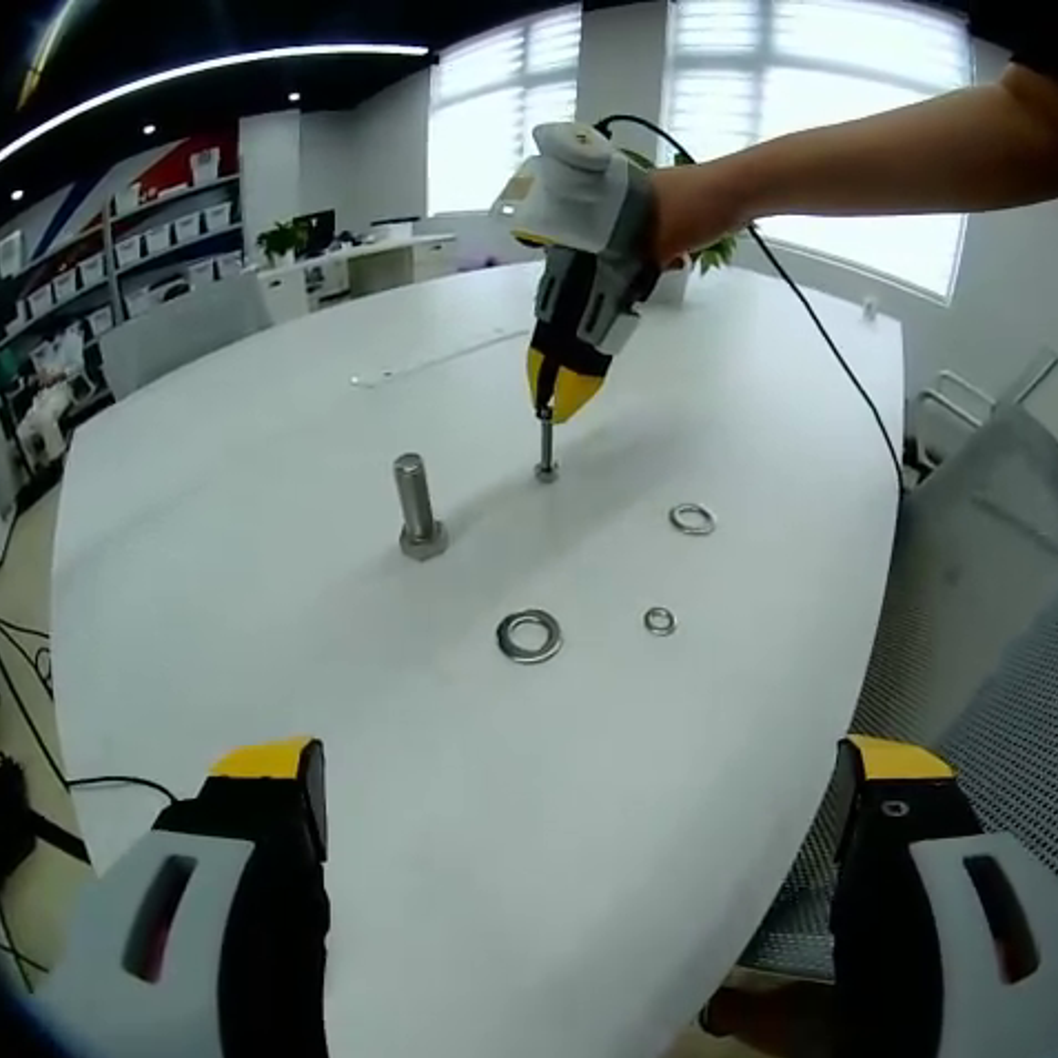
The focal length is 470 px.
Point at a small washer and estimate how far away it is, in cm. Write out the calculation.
Pixel: (520, 619)
Endpoints: (497, 641), (559, 631)
Span in pixels = sqrt((559 - 497)^2 + (641 - 631)^2) = 63 px
Actual span ≈ 3.4 cm
Distance from the camera = focal length * actual span / span in pixels = 470 * 3.4 / 63 = 25.4 cm
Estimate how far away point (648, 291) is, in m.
0.25
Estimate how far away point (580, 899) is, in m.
0.15
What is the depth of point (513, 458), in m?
0.39
